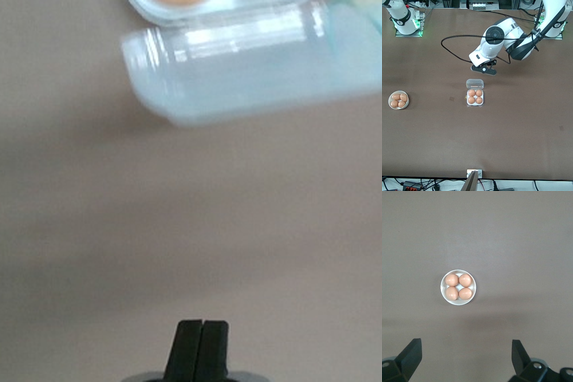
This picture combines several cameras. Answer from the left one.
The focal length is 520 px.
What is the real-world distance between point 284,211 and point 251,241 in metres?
0.029

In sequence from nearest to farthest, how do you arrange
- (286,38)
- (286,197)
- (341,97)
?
(286,38), (341,97), (286,197)

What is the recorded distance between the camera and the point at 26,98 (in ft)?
0.962

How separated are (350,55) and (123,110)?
0.436 feet

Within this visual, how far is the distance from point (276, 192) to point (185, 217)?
0.058 meters

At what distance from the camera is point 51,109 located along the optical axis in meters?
0.296

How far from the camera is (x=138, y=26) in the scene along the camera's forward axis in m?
0.283

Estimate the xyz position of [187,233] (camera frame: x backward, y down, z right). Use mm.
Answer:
(-327, 26, -2)

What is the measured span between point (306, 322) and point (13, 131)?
0.731 feet

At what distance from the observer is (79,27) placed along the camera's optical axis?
0.282 m

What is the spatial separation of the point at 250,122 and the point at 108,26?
97 millimetres

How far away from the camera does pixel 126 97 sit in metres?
0.296

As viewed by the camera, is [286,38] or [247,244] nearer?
[286,38]

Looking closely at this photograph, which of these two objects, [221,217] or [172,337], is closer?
[221,217]

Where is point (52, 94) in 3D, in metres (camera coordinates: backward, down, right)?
(-0.294, -0.054, -0.076)

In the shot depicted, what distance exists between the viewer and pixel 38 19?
27.9 cm

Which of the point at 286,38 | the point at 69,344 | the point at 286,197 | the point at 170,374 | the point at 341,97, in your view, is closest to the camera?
the point at 170,374

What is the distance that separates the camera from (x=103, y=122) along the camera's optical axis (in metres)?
0.301

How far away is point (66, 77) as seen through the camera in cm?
29.1

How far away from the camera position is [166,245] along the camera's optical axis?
12.95 inches

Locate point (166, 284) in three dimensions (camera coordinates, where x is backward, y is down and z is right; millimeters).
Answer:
(-338, 59, -15)

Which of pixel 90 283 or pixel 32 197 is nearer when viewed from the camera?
pixel 32 197

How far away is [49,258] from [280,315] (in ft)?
0.507
